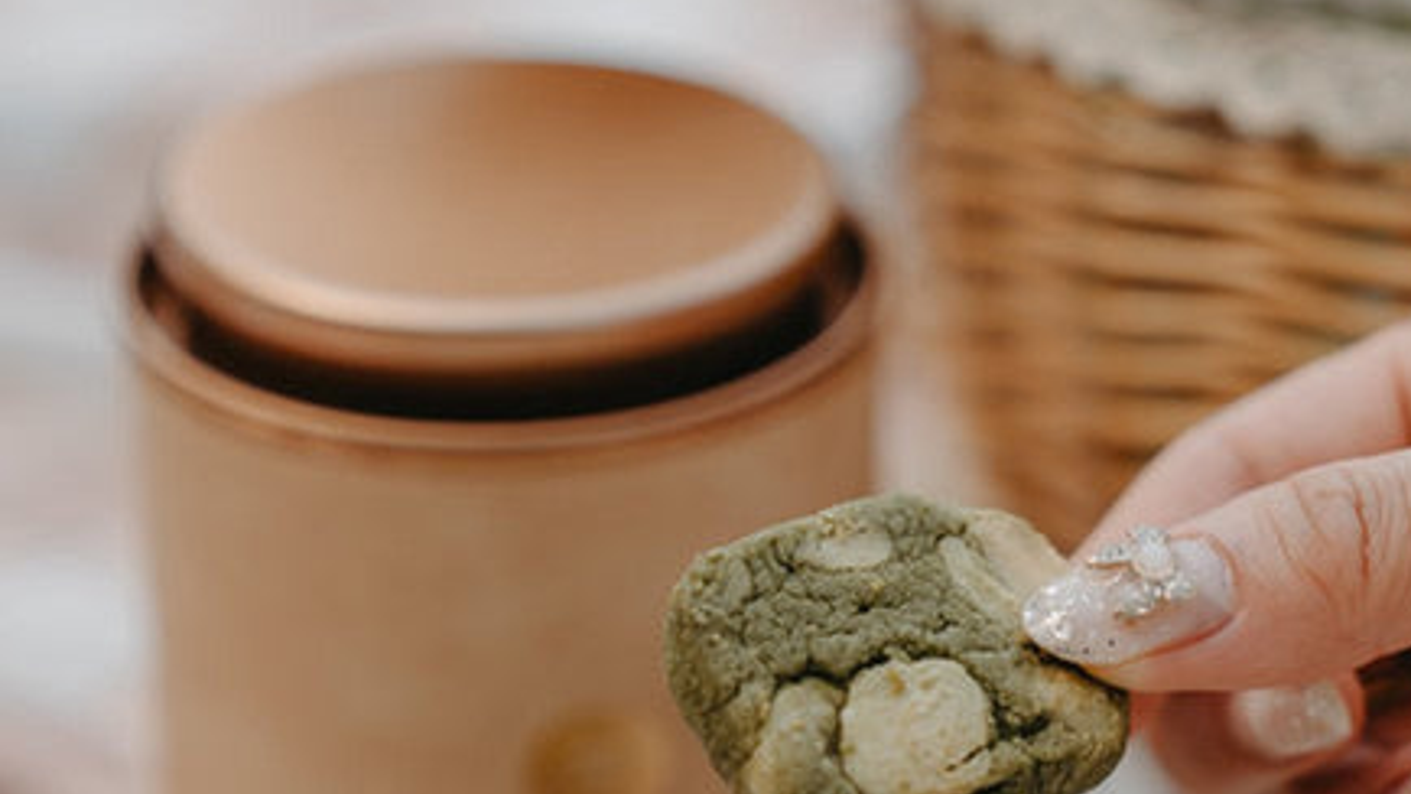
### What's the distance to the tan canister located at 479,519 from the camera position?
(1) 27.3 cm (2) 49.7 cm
2

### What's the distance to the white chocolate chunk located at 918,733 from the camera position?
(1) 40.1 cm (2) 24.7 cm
1

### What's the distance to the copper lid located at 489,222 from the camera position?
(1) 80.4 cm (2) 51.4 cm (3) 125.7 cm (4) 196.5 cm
2

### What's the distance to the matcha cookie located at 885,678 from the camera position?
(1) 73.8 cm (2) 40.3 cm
2

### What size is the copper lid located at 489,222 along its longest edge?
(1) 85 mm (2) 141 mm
1

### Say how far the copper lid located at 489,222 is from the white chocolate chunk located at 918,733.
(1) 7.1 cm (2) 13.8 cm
2

